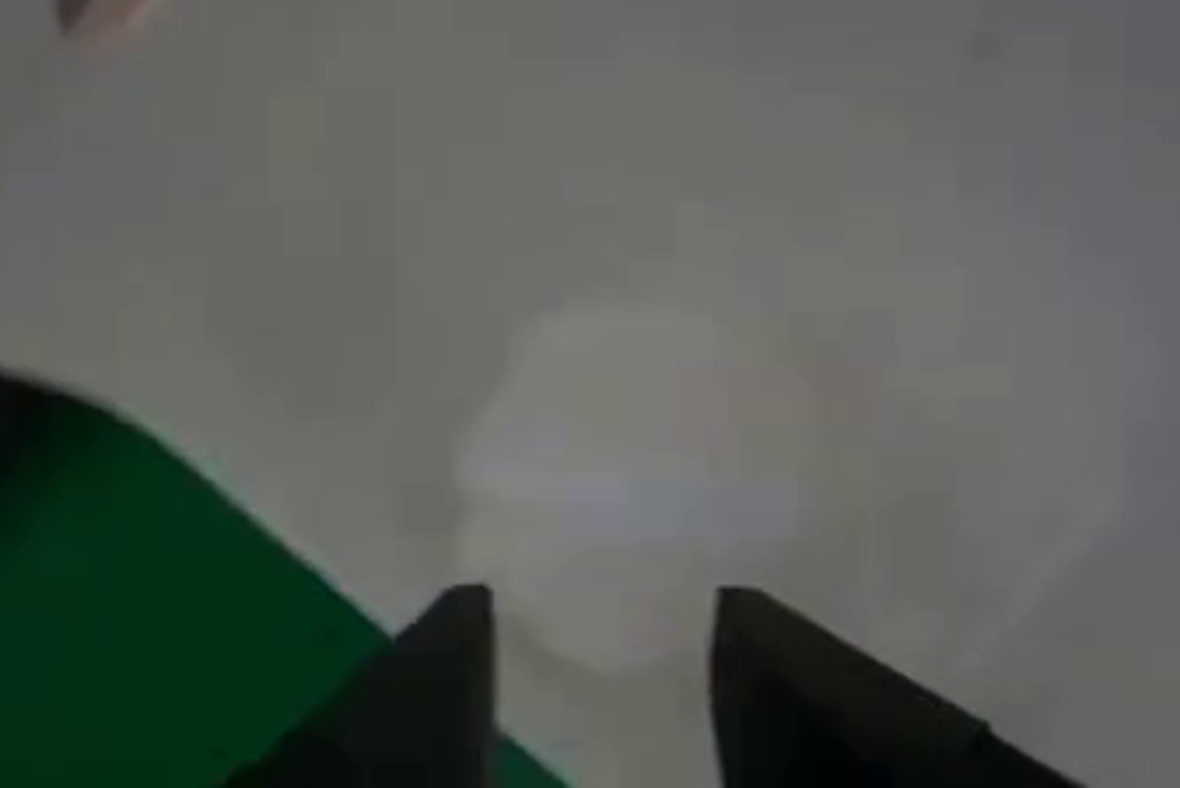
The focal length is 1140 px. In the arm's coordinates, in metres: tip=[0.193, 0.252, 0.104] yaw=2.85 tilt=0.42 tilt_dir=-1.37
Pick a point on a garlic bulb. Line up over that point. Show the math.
Garlic bulb: pixel (614, 474)
Where the gripper would land: (685, 566)
Error right in the image ≈ -0.012 m
Error up in the image ≈ 0.017 m
Image right, in the arm's axes = (cos(yaw), sin(yaw)) = (cos(2.85), sin(2.85)) = (-0.958, 0.287)
Image up, in the arm's axes = (-sin(yaw), cos(yaw)) = (-0.287, -0.958)
Move = error right · image right + error up · image up = -0.012 · (-0.958, 0.287) + 0.017 · (-0.287, -0.958) = (0.007, -0.020) m
New position = tip + move = (0.193, 0.252) + (0.007, -0.020) = (0.200, 0.232) m
Distance to move = √(0.007² + (-0.020)²) = 0.021 m
Already lined up (within 0.02 m)? 0.021 ≥ 0.02, so no
